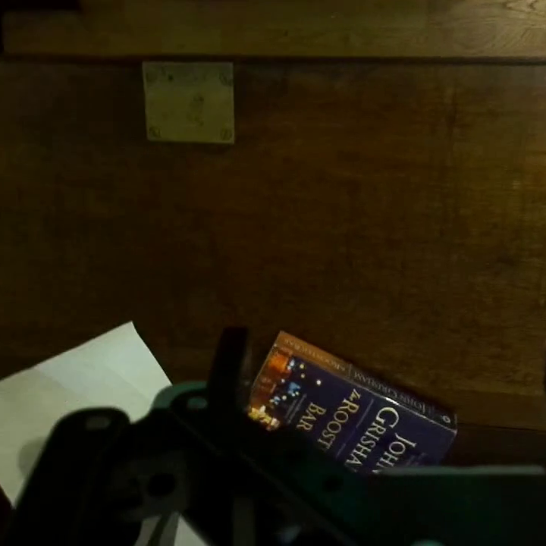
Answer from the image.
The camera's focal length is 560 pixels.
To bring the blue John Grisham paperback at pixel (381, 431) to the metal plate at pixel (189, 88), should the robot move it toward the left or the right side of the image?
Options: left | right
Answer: left
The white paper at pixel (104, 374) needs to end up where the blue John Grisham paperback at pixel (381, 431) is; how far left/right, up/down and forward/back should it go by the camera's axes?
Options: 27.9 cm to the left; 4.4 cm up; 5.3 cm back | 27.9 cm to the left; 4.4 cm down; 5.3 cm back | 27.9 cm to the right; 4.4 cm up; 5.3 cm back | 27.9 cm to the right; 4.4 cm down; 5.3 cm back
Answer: 27.9 cm to the right; 4.4 cm down; 5.3 cm back
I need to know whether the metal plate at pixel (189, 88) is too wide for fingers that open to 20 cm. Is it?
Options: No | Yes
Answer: No
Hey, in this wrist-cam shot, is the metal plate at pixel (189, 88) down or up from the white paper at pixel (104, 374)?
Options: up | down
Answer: up
